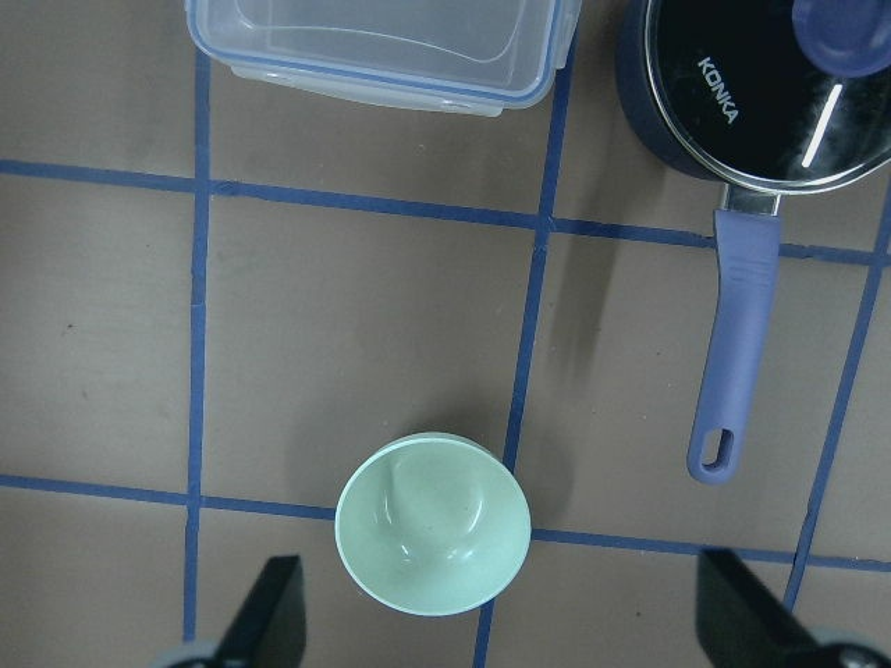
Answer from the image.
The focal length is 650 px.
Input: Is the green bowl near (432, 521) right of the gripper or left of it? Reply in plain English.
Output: My answer: left.
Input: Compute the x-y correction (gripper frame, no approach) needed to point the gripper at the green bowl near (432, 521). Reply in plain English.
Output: It's 2.7 centimetres left and 11.7 centimetres down in the gripper's frame.
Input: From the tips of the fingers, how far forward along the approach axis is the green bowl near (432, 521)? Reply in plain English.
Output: 32.1 centimetres from the fingertips.
